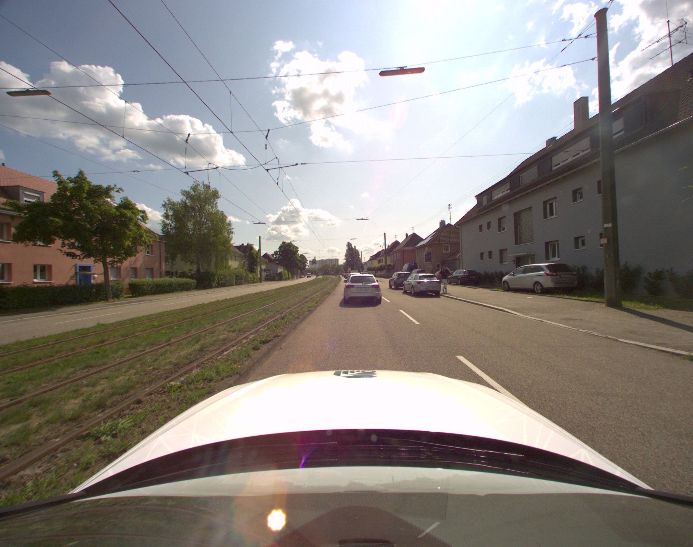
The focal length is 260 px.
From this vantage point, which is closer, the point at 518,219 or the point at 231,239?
the point at 518,219

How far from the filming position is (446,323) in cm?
769

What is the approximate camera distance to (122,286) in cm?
2248

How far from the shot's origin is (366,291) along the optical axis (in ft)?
38.3

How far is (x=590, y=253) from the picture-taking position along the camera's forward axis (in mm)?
14345

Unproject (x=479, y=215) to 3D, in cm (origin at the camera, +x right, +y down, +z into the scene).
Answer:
(1260, -554, 2558)

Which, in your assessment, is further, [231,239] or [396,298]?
[231,239]

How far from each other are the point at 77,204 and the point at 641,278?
109ft

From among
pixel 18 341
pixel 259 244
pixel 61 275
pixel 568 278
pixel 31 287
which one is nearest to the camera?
pixel 18 341

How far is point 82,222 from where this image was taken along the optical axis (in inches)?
676

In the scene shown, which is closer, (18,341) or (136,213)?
(18,341)

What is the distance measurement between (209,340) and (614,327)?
9.93 metres

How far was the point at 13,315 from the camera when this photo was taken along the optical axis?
1393 centimetres

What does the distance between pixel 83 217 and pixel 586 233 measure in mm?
33557

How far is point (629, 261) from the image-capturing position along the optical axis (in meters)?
12.4

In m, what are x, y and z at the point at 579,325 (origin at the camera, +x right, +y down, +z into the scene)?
(6.17, 1.44, 7.02)

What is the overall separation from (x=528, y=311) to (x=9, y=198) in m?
34.2

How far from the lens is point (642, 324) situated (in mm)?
6770

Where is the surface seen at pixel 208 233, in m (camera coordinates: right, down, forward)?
(-20.22, -5.40, 36.76)

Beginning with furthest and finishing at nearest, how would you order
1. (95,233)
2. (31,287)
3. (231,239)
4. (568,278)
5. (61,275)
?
(231,239) → (61,275) → (95,233) → (31,287) → (568,278)

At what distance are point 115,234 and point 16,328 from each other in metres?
11.2

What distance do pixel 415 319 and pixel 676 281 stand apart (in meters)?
11.0

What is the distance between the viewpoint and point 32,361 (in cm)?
478
